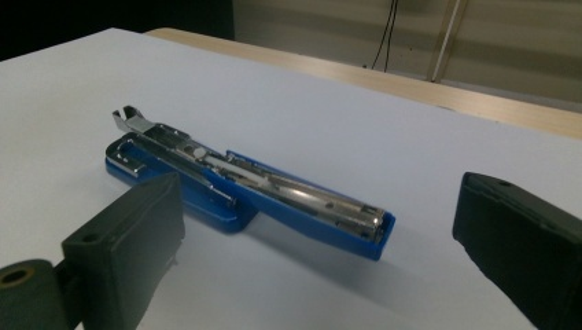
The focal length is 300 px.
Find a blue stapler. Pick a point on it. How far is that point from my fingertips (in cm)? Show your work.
Where the fingertips would meet: at (314, 182), depth: about 11.2 cm
Blue stapler: at (234, 187), depth: about 17.6 cm
Forward = object depth - fingertip depth = 17.6 - 11.2 = 6.4 cm
Right of the fingertips: about -4.2 cm
Down from the fingertips: about 0.7 cm
Total distance = sqrt(forward^2 + right^2 + down^2) = sqrt(6.4^2 + (-4.2)^2 + 0.7^2) = 7.7 cm
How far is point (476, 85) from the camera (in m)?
1.274
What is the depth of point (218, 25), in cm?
121.2
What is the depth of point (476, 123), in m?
0.276
